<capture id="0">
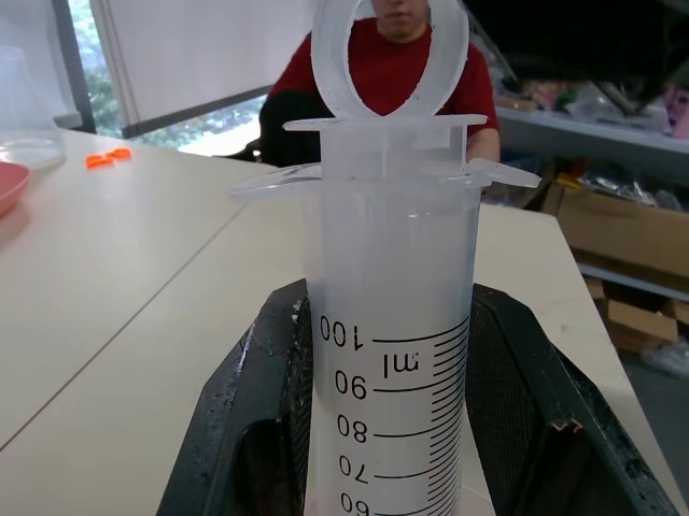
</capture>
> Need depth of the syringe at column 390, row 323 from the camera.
~7.6 cm
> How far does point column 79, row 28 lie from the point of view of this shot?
~81.0 cm
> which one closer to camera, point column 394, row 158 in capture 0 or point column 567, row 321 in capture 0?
point column 394, row 158 in capture 0
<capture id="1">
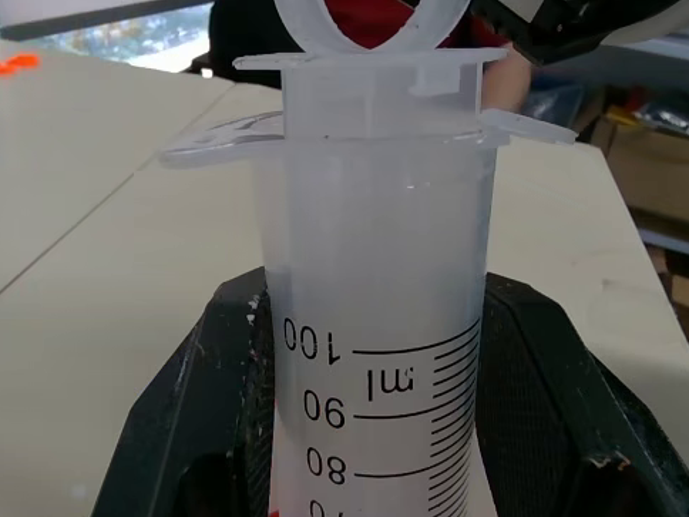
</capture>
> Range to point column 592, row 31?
~14.2 cm
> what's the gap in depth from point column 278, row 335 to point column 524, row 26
~5.9 cm
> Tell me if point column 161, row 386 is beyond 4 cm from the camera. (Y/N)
Y
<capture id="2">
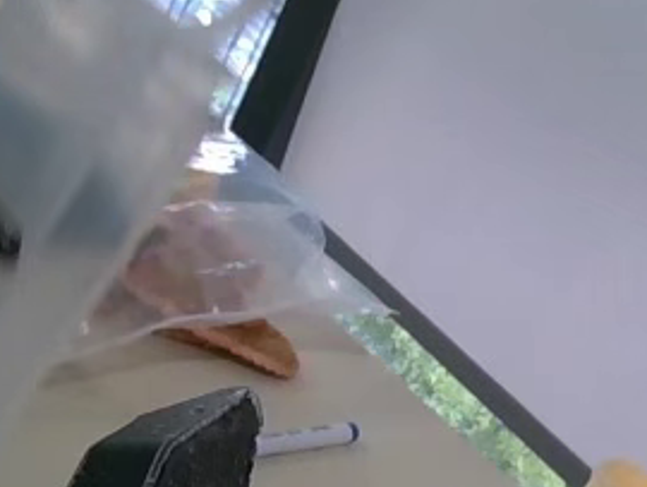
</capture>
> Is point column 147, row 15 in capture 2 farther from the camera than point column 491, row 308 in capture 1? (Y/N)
Y
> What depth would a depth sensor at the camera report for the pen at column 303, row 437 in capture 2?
~59.8 cm
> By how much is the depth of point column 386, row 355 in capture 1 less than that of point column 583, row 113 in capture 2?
71.2 cm
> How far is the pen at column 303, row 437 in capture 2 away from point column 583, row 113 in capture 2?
~37.7 cm
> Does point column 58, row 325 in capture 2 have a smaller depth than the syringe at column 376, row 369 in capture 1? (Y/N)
N
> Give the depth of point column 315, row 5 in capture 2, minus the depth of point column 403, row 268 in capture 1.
89.7 cm
